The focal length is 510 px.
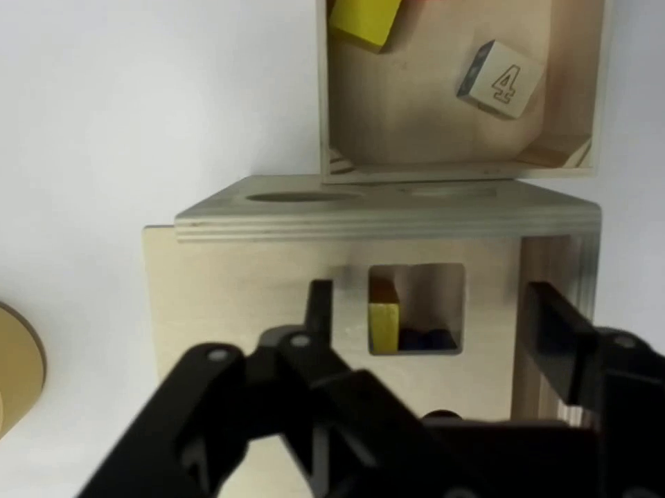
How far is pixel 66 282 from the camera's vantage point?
12.59 inches

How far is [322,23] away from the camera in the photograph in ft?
0.759

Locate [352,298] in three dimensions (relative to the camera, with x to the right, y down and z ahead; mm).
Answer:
(7, 17, 176)

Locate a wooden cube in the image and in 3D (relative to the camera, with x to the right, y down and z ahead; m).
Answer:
(502, 79), at (0.089, -0.089, 0.268)

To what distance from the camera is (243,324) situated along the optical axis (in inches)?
7.12

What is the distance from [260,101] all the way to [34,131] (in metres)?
0.133

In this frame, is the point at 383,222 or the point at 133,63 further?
the point at 133,63

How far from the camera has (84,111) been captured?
295 millimetres

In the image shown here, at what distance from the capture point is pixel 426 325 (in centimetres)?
20.0

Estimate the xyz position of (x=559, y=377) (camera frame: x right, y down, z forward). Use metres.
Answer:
(0.063, 0.036, 0.142)

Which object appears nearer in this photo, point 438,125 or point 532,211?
point 532,211

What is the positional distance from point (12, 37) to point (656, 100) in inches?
14.43

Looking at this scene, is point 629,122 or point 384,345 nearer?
point 384,345

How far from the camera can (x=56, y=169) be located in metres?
0.303

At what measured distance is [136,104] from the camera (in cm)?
29.4

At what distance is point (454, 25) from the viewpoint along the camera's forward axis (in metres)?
0.281

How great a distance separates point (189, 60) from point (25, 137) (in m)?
0.108

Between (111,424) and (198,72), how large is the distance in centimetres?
23.9
